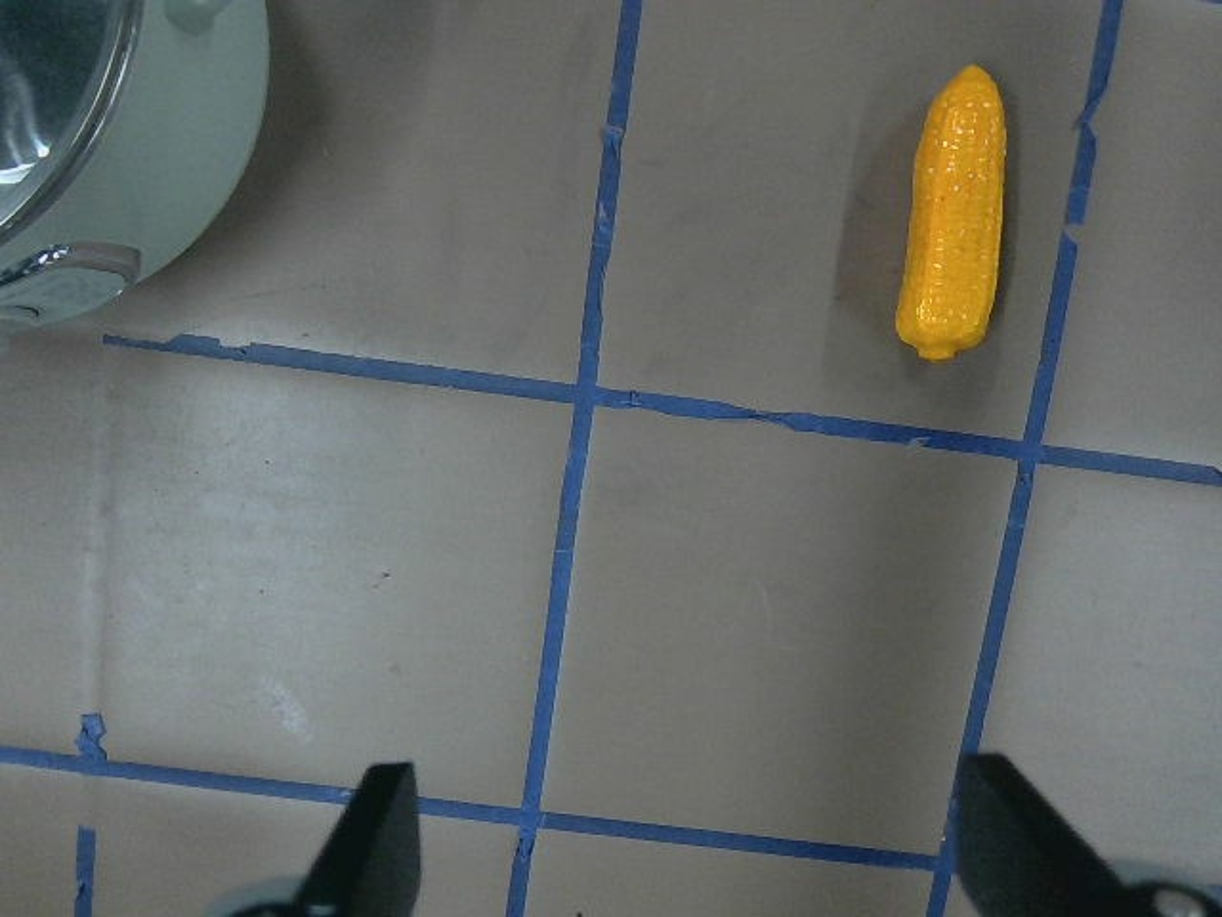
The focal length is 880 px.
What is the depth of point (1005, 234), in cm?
45.0
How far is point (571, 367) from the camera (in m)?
0.457
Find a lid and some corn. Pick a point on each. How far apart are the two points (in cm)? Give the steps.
Lid: at (65, 48), depth: about 39.5 cm
Corn: at (948, 291), depth: about 41.7 cm
Gap in the image plane: about 41.9 cm
Depth gap = 41.7 - 39.5 = 2.2 cm
Distance = sqrt(gap in the image plane^2 + depth gap^2) = sqrt(41.9^2 + 2.2^2) = 42.0 cm
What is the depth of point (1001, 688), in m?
0.484
